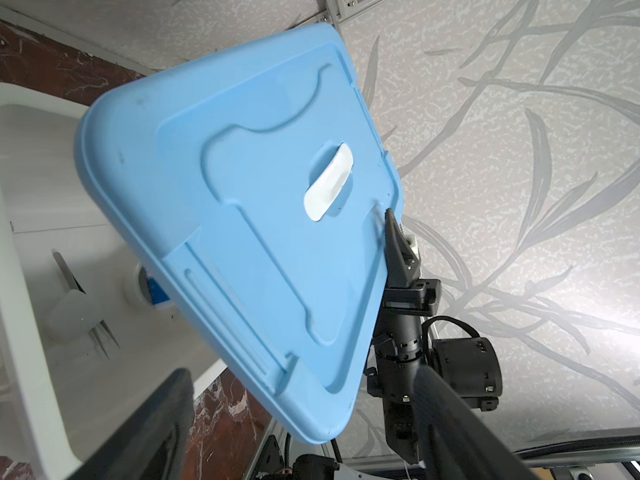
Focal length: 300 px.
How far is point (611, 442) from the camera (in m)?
0.632
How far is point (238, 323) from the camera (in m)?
0.159
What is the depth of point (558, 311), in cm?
64.5
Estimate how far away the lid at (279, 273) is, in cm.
17.3
